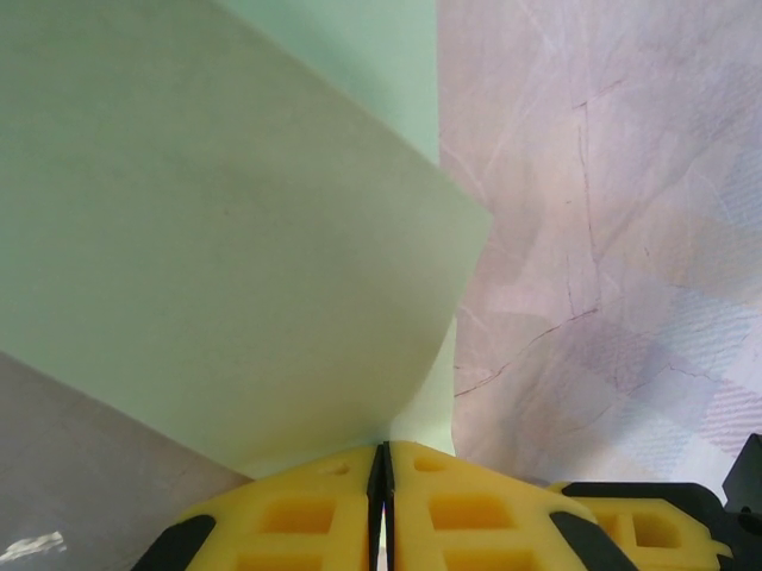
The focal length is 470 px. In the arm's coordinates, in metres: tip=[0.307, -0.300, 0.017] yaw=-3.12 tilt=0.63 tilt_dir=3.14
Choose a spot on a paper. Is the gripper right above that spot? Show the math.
Paper: pixel (236, 262)
Going straight down, the gripper lands at: (375, 460)
Error right in the picture ≈ -0.022 m
Error up in the picture ≈ 0.049 m
Picture right, in the arm's axes = (cos(yaw), sin(yaw)) = (cos(-3.12), sin(-3.12)) = (-1.000, -0.022)
Picture up, in the arm's axes = (-sin(yaw), cos(yaw)) = (0.022, -1.000)
Move = error right × picture right + error up × picture up = -0.022 × (-1.000, -0.022) + 0.049 × (0.022, -1.000) = (0.023, -0.049) m
Goal = tip + move = (0.307, -0.300) + (0.023, -0.049) = (0.330, -0.349) m
Length of the move = √(0.023² + (-0.049)²) = 0.054 m
Lined up (within 0.02 m)? 0.054 ≥ 0.02, so no
